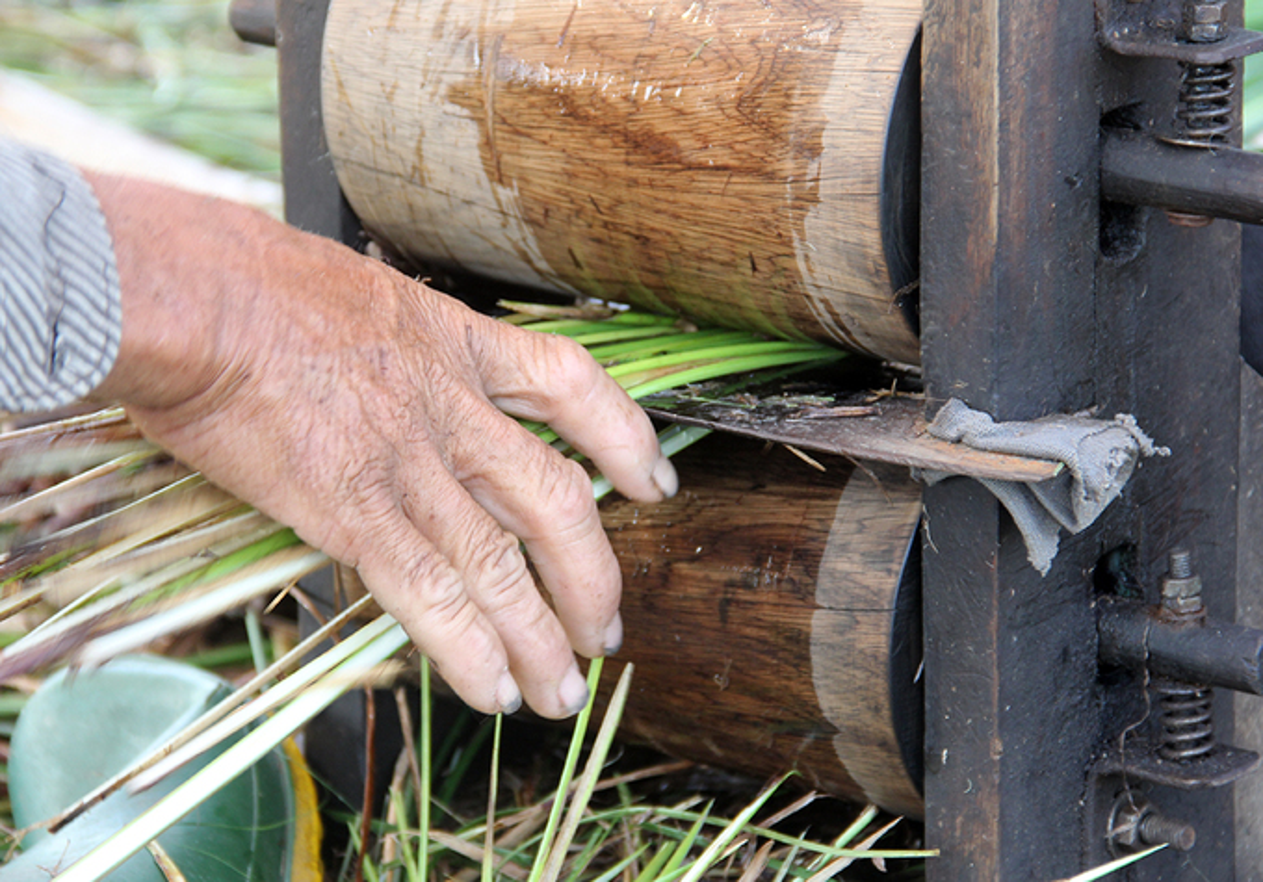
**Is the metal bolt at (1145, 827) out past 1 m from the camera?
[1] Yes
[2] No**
[2]

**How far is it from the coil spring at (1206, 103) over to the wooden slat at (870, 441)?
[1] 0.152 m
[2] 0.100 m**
[1]

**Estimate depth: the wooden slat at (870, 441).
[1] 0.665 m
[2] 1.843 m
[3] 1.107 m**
[1]

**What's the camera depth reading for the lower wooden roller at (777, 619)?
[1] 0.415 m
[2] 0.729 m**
[2]

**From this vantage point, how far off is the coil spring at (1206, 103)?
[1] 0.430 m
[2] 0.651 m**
[2]

